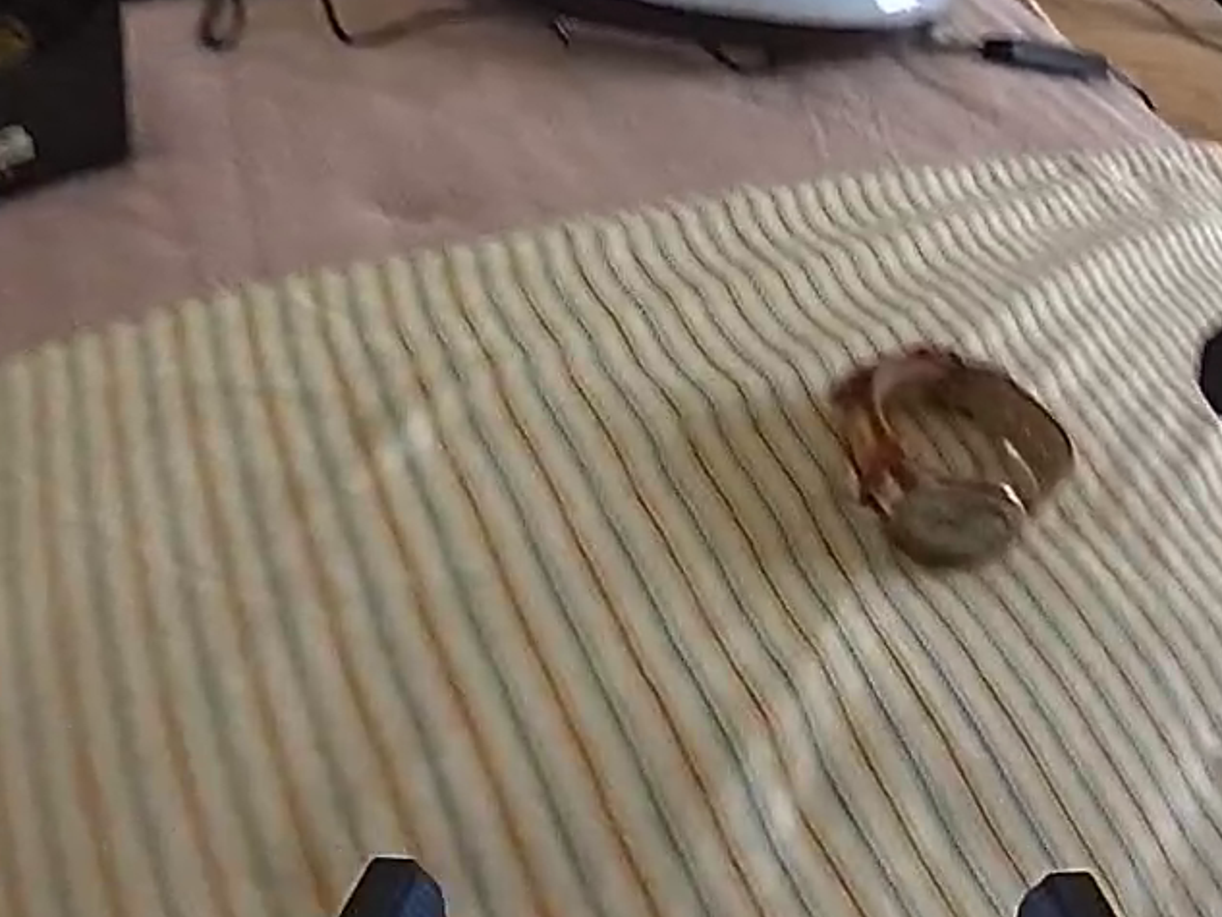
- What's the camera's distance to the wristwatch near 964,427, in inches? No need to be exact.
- 13in
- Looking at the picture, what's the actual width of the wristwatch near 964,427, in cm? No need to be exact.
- 6cm
